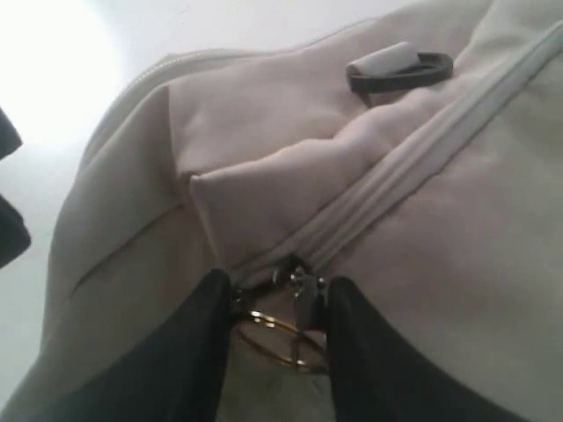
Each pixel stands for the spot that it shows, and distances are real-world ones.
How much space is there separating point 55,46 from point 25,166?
168 mm

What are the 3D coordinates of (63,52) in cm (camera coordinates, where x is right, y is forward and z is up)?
(-21.9, 44.3, 14.3)

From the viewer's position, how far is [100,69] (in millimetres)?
422

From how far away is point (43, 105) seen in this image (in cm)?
39.3

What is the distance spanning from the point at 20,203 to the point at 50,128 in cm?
8.0

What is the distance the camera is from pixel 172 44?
442 mm

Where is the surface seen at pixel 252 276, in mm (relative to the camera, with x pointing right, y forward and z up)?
(-9, 140, -27)

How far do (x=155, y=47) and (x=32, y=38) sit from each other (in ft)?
0.453

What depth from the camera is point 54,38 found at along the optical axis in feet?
1.509

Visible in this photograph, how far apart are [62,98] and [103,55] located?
0.067 m

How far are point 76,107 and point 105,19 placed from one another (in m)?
0.142

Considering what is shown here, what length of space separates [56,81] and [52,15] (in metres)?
0.125

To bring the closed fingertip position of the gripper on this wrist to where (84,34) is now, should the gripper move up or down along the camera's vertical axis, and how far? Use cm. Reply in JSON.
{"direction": "up", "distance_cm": 19.9}

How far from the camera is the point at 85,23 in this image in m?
0.473

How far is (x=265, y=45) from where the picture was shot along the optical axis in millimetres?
434

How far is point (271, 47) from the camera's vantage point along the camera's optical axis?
0.430 m

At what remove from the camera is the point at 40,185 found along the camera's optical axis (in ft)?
1.099

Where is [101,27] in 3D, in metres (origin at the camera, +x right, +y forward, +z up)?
(-0.191, 0.467, 0.177)

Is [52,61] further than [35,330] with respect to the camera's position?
Yes

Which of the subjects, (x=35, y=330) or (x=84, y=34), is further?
(x=84, y=34)

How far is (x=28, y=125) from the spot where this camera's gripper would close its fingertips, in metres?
0.350

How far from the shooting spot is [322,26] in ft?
1.470

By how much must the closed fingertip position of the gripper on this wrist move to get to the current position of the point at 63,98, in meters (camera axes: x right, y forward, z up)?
(-0.197, 0.279, 0.119)
